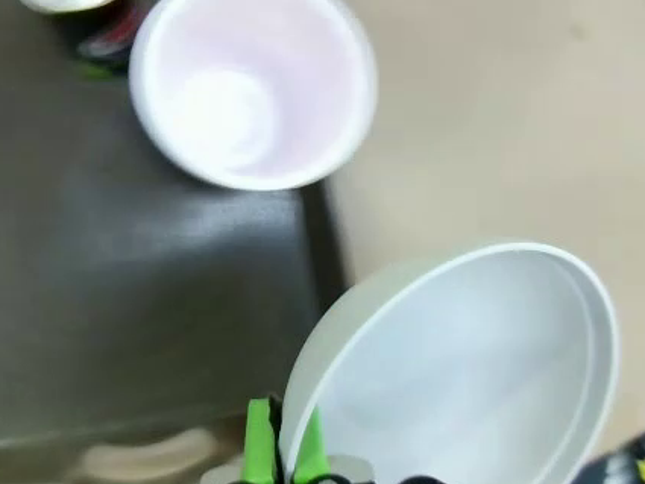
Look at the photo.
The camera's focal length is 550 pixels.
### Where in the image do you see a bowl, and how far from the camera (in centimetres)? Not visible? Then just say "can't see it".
(471, 355), 17.3 cm

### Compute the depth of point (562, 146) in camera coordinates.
About 40.2 cm

